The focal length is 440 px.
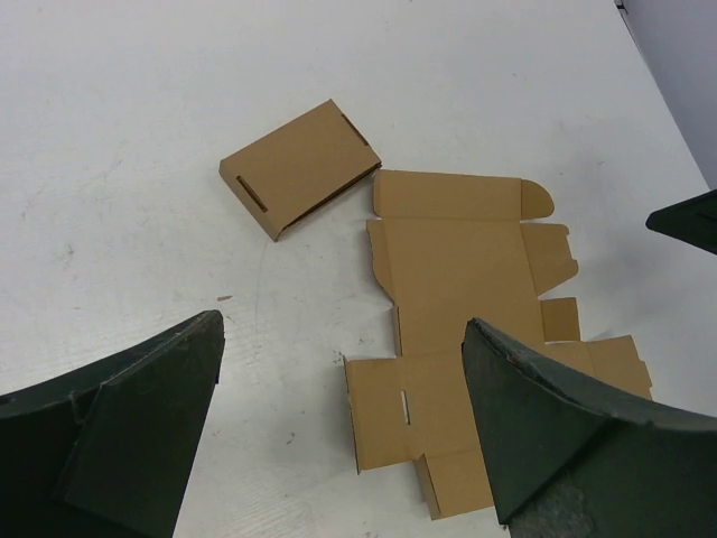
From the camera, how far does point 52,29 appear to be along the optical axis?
38.8 cm

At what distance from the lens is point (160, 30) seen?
423 millimetres

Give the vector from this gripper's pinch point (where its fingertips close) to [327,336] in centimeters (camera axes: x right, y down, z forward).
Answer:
(-2.1, 3.9, 24.8)

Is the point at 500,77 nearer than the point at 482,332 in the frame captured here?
No

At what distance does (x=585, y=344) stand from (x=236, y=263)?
15.15 inches

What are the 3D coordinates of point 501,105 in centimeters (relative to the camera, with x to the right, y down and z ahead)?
(18.2, -21.1, 55.0)

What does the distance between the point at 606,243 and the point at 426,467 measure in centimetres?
36.4

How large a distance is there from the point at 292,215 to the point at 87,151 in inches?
7.13

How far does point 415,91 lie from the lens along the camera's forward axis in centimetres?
50.9

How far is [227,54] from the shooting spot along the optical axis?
44.1 centimetres

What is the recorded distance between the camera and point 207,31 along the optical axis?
440 millimetres

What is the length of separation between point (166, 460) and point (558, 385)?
3.61 inches

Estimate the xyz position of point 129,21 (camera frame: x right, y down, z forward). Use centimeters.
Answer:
(-21.6, -24.0, 41.5)

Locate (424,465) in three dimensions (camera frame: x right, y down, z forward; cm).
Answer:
(5.9, 16.7, 38.4)

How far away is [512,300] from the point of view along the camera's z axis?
47.0cm

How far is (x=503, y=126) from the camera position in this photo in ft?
1.775

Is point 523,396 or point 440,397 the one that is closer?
point 523,396

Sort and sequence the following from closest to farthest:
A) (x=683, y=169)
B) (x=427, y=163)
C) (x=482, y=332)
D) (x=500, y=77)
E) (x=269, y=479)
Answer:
(x=482, y=332), (x=269, y=479), (x=427, y=163), (x=500, y=77), (x=683, y=169)

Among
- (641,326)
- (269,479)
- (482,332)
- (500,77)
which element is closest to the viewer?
(482,332)

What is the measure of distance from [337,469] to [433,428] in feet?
0.308

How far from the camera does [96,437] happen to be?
0.259ft

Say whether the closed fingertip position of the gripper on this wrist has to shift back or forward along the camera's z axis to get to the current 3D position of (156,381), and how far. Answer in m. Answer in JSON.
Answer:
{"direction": "back", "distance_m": 0.048}

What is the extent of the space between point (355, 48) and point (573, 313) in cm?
37.9

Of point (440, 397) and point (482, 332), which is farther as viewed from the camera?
point (440, 397)

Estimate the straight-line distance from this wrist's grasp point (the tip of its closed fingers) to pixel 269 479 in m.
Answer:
0.256

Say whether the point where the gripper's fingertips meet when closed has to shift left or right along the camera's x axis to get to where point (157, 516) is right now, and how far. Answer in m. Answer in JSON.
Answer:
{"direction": "left", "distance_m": 0.042}

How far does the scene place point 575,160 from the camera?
567 millimetres
